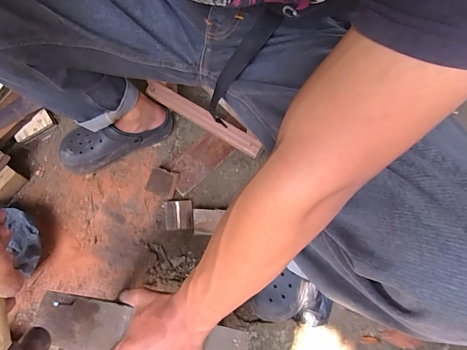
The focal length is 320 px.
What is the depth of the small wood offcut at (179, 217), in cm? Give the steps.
Endpoints: (179, 200), (179, 230)
True span ≈ 6.6 cm
Apparent span = 230 − 200 = 30 px
Distance from the camera = focal length × true span / apparent span = 320 × 6.6 / 30 = 70.4 cm
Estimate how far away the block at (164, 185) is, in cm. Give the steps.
Endpoints: (147, 178), (176, 187)
True span ≈ 6.8 cm
Apparent span = √((176 − 147)² + (187 − 178)²) = 30 px
Distance from the camera = focal length × true span / apparent span = 320 × 6.8 / 30 = 72.5 cm
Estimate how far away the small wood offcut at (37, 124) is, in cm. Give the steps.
Endpoints: (13, 137), (52, 115)
True span ≈ 11.3 cm
Apparent span = √((52 − 13)² + (137 − 115)²) = 45 px
Distance from the camera = focal length × true span / apparent span = 320 × 11.3 / 45 = 80.4 cm
